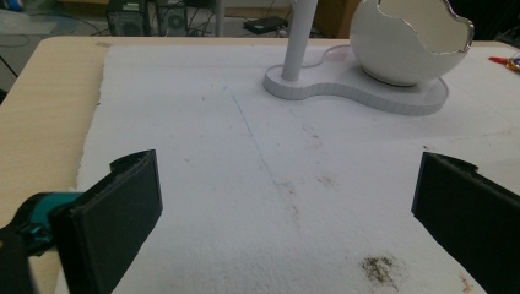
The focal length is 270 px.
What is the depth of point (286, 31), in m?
2.208
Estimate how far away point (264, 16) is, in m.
2.443
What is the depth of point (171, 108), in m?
0.261
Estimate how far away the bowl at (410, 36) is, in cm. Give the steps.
Real span ~ 13.1 cm
Edge pixels: (351, 42), (470, 42)
Apparent span = 470 - 351 = 119 px
Distance = focal length * real span / apparent span = 270 * 13.1 / 119 = 29.7 cm
